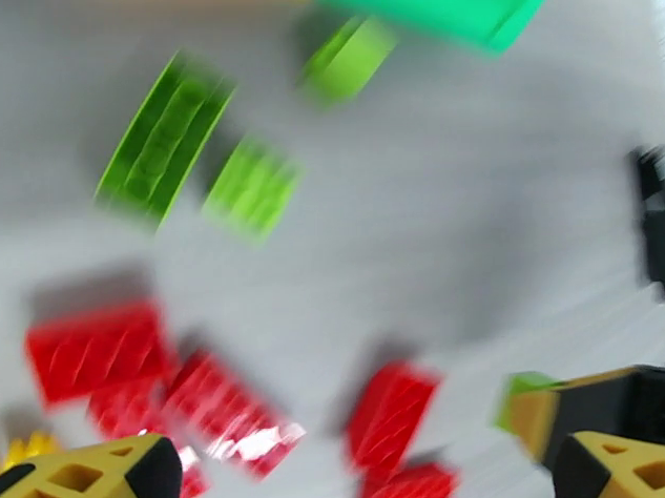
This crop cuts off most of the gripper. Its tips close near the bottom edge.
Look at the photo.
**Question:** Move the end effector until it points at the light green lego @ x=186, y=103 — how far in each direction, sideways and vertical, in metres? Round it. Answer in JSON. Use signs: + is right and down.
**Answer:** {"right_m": -0.07, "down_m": -0.07}

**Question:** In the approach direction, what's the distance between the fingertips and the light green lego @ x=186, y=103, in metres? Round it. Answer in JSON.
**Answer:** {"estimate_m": 0.11}

